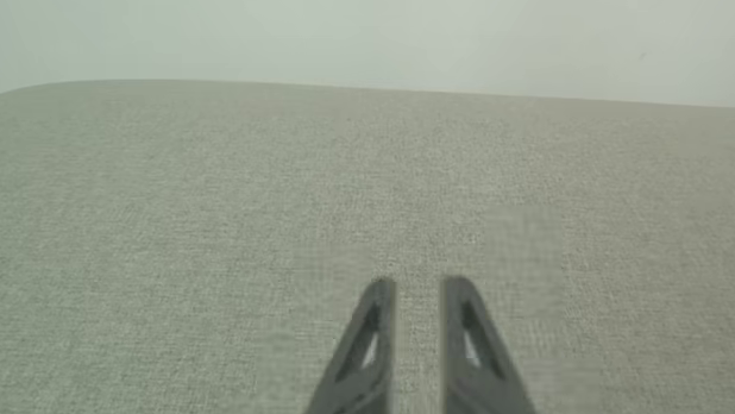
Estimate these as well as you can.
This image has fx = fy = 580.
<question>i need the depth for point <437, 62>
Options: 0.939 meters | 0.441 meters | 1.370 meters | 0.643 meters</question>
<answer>0.643 meters</answer>
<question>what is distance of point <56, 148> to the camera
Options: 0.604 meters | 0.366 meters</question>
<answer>0.366 meters</answer>
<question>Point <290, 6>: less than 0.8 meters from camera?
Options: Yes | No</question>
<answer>Yes</answer>
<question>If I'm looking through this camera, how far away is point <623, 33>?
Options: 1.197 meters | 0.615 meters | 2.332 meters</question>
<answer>0.615 meters</answer>
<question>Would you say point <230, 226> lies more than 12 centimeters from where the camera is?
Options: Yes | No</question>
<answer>Yes</answer>
